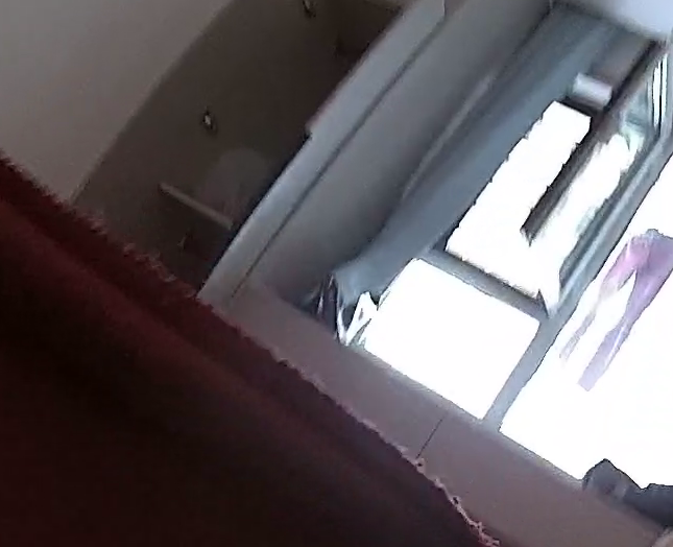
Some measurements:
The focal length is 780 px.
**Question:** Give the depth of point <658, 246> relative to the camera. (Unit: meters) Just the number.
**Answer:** 2.78

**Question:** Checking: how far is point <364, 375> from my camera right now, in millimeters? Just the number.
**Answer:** 1976

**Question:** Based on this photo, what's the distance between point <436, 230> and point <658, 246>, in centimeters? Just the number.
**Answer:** 93

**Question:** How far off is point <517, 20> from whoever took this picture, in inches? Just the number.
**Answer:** 105

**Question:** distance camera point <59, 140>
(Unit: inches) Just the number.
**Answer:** 82

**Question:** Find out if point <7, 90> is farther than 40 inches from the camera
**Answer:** Yes.

